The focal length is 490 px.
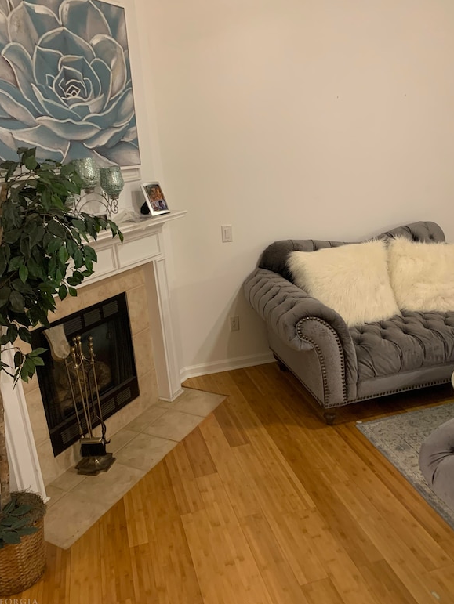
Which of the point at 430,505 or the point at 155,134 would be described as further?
the point at 155,134

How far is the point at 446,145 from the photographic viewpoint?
11.1 feet

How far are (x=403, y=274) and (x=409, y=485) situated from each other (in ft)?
4.28

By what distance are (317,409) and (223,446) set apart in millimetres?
607

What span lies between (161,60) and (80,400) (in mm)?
1967

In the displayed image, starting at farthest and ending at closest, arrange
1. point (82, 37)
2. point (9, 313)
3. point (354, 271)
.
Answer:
point (354, 271) > point (82, 37) > point (9, 313)

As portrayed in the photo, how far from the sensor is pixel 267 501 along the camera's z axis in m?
2.14

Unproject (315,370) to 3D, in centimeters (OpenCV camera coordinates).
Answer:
(46, 36, 254)

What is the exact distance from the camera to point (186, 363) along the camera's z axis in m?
3.34

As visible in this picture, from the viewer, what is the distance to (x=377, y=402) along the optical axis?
2.83 meters

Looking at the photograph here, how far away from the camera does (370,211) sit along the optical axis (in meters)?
3.37

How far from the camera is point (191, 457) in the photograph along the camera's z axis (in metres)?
2.49

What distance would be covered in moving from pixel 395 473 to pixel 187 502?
95 centimetres

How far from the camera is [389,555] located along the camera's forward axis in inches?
71.1

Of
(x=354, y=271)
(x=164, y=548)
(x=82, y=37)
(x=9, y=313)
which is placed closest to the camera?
(x=9, y=313)

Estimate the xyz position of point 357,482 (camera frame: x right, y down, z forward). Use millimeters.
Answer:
(585, 805, 2195)

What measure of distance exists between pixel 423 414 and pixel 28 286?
2143 millimetres

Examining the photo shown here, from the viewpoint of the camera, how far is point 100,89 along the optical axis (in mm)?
2407

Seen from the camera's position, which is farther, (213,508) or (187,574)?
(213,508)

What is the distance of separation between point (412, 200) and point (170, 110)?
70.3 inches

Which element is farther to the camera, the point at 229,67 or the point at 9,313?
the point at 229,67

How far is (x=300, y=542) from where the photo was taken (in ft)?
6.25

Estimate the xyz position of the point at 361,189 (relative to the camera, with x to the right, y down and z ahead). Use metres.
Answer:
(0.92, -0.77, 3.31)
